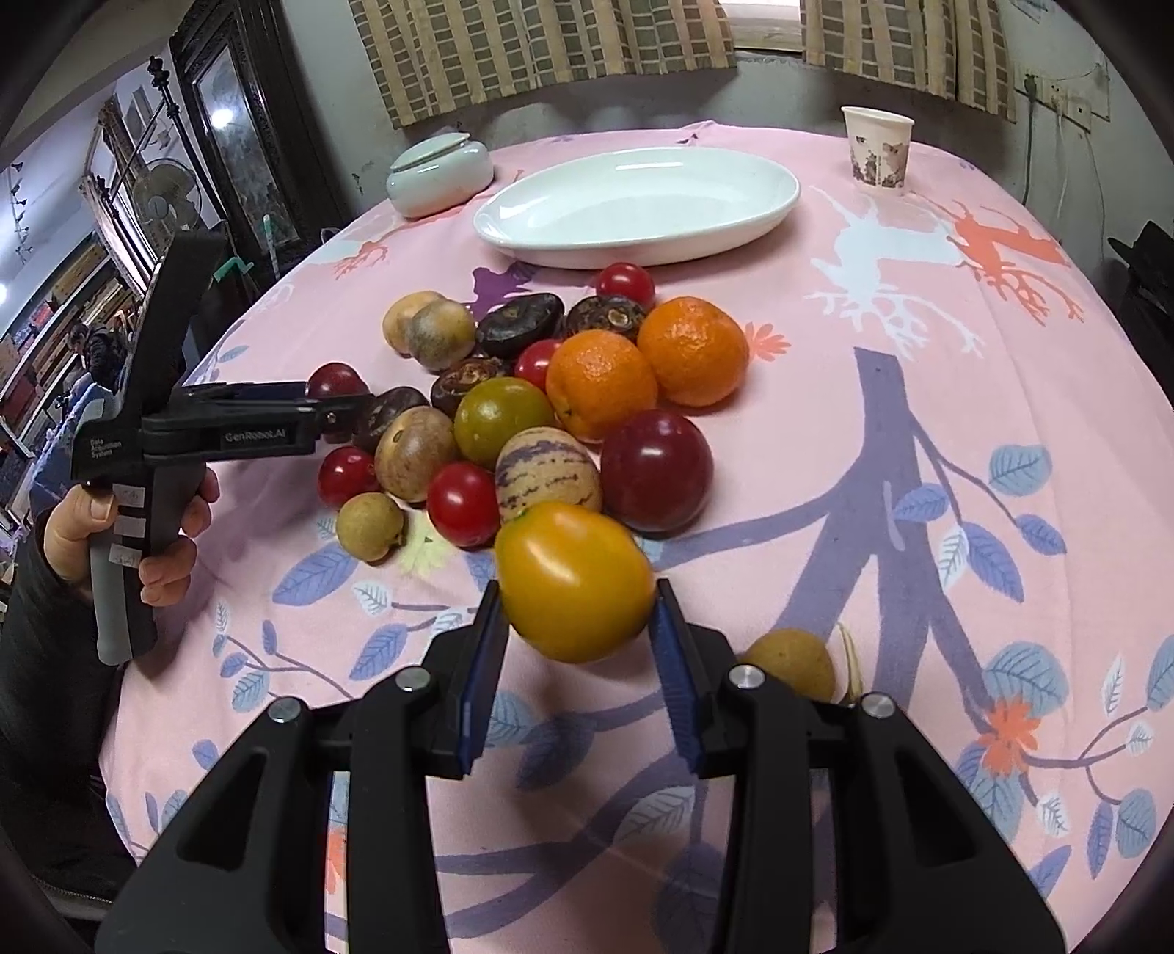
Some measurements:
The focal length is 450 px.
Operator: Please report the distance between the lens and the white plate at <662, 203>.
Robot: 12.6 inches.
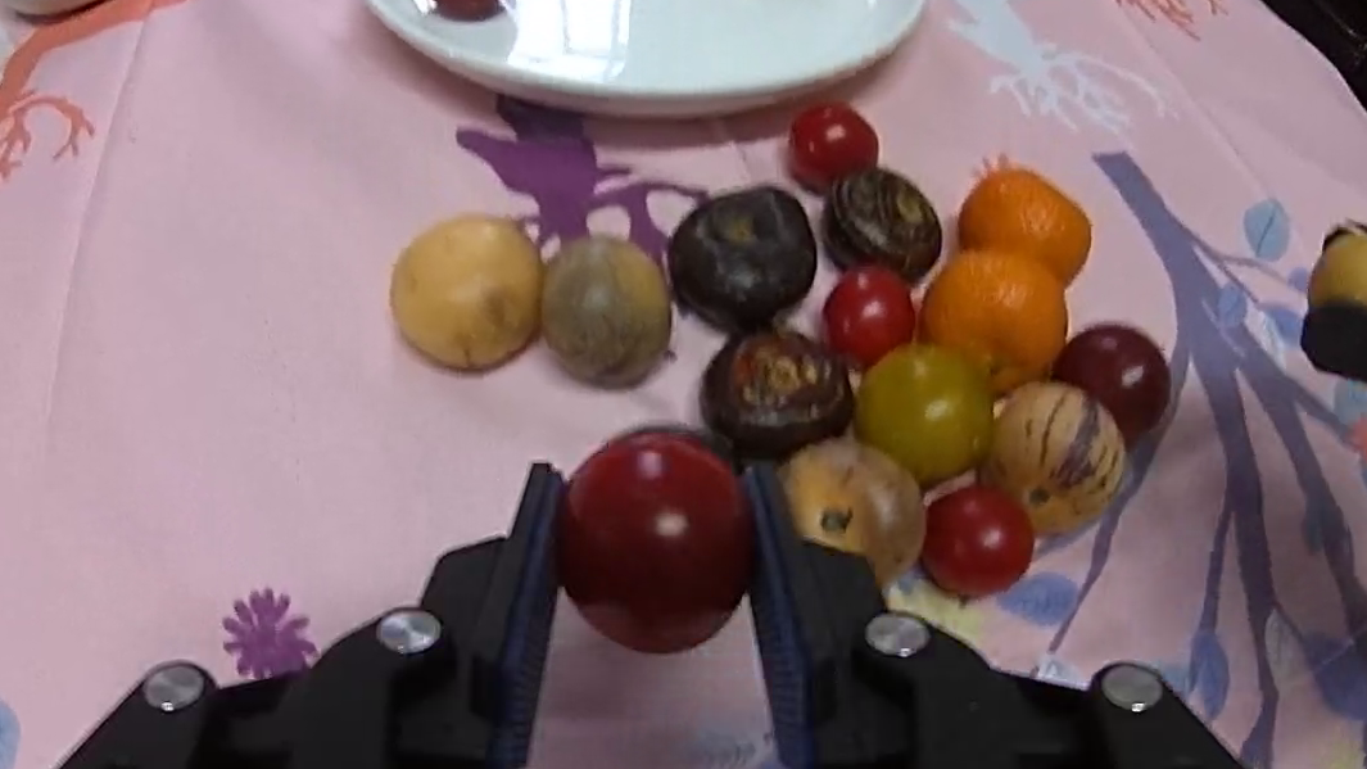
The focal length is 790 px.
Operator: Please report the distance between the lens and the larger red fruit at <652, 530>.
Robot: 3.9 inches.
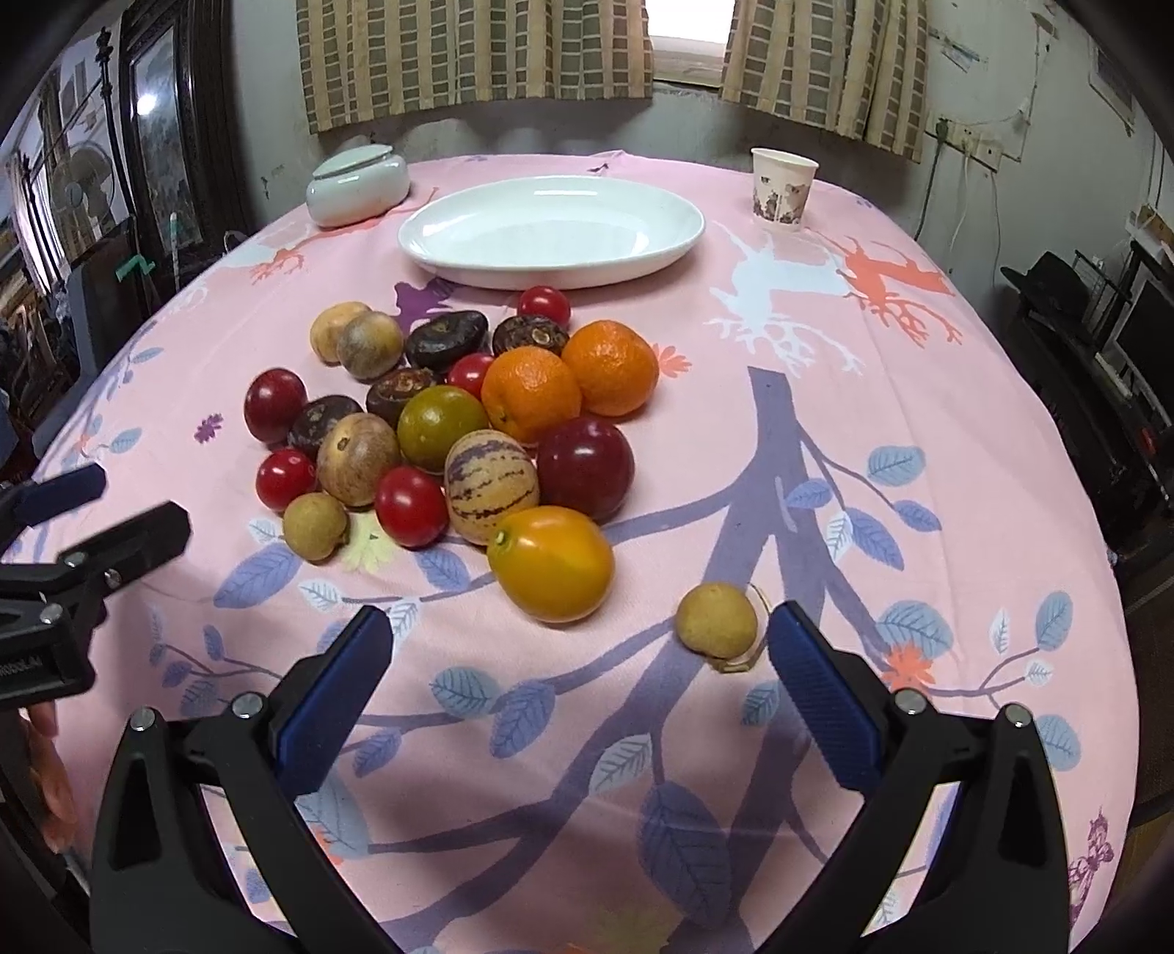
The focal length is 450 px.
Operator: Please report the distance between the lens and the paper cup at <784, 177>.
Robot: 13.5 inches.
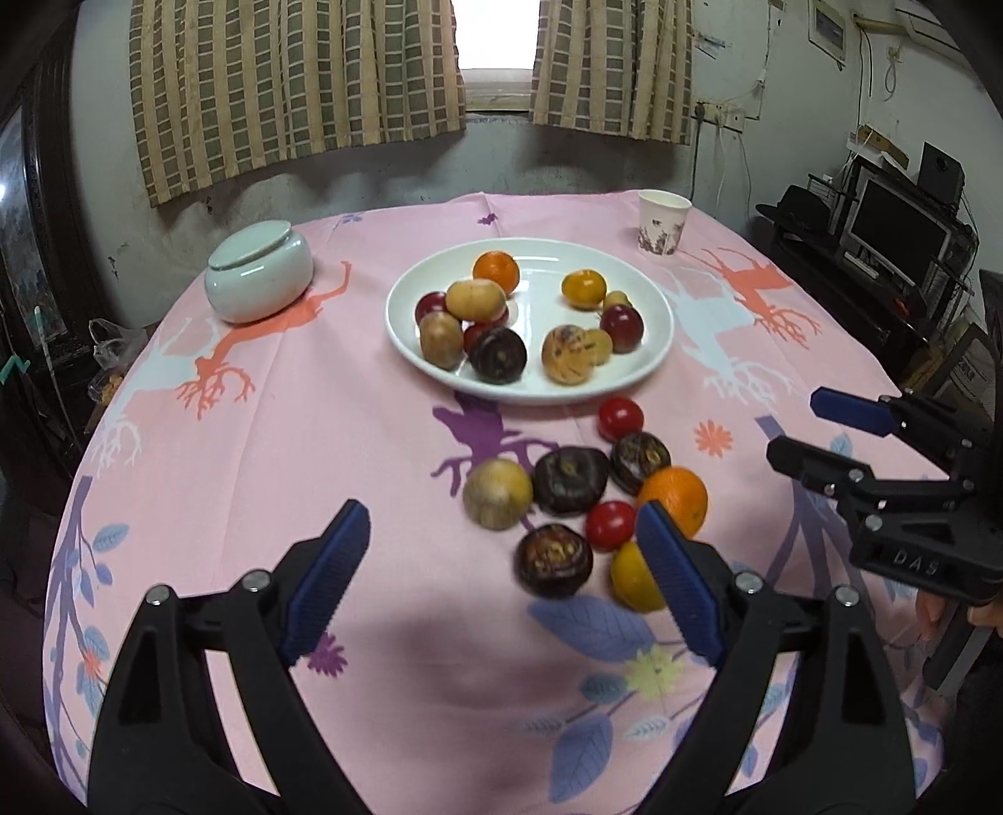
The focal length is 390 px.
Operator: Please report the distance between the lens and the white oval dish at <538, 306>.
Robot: 14.4 inches.
